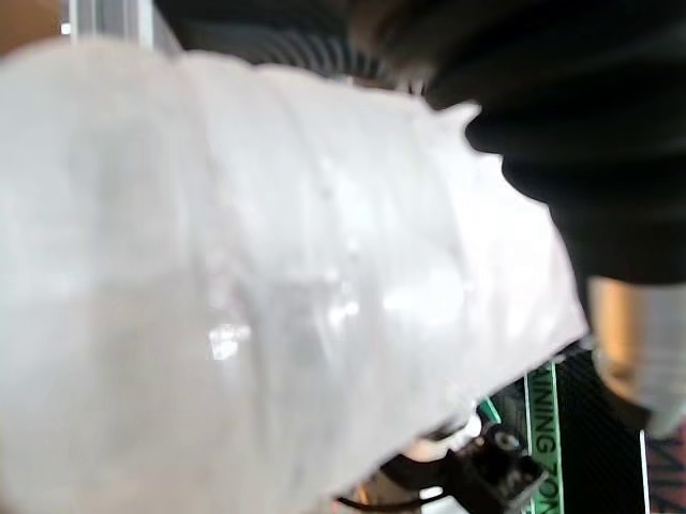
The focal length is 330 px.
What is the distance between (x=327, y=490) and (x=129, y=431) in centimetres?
8.7

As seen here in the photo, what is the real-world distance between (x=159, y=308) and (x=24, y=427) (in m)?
0.045

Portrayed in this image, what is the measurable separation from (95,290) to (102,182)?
31 millimetres

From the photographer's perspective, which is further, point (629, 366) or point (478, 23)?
point (629, 366)

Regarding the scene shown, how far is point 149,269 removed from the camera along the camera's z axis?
0.098 meters

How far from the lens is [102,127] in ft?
0.320

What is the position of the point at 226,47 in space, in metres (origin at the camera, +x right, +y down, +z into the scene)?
(-0.028, -0.052, 0.077)

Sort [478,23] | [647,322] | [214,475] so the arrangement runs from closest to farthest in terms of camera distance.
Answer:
[478,23], [647,322], [214,475]

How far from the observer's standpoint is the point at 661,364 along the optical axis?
3.31 inches

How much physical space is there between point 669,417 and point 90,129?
19.3cm

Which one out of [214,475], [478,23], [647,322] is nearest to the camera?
[478,23]

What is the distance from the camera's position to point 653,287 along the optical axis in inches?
2.66

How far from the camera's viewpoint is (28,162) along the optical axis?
3.56 inches

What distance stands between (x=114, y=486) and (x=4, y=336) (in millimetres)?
54

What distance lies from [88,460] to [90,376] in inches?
1.03

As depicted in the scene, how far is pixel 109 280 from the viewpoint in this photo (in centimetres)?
9.5

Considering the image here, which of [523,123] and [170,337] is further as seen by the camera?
[170,337]

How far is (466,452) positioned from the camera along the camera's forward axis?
0.537 ft

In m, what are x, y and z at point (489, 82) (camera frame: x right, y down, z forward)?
(0.021, -0.029, 0.050)

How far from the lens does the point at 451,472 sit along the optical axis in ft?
0.542

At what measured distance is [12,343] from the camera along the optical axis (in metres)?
0.087

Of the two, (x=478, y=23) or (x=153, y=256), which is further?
(x=153, y=256)

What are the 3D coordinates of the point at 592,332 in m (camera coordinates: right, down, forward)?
(0.051, 0.012, 0.071)
